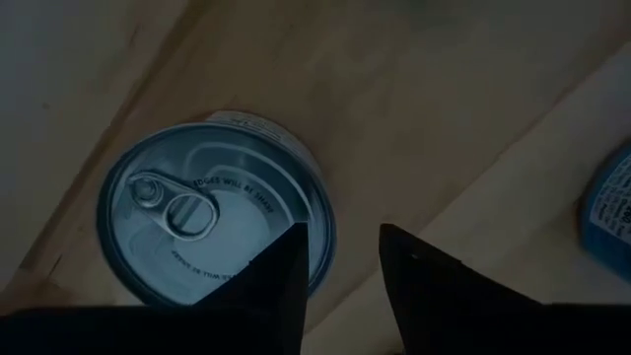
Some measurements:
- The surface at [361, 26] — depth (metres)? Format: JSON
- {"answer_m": 0.118}
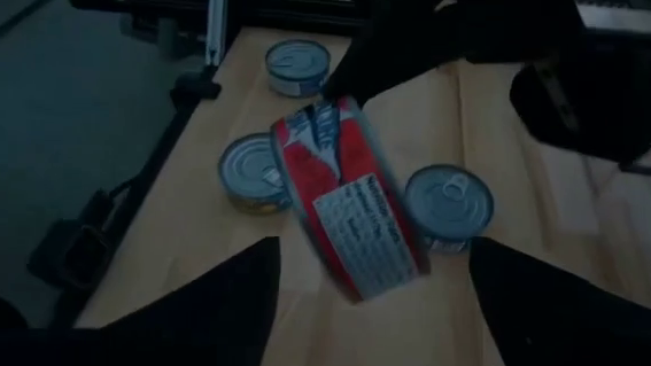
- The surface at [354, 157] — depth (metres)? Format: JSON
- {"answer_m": 0.121}
